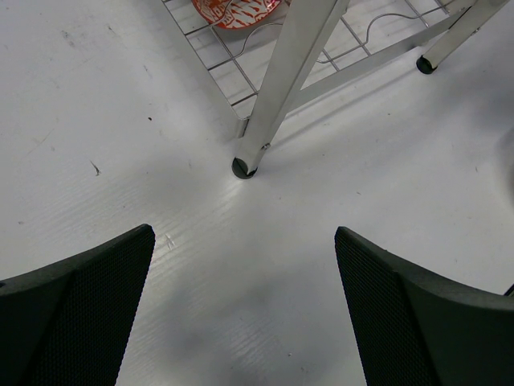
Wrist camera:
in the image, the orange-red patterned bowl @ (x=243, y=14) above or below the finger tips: above
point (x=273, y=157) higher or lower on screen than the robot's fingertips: higher
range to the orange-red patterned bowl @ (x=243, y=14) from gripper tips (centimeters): 23.5
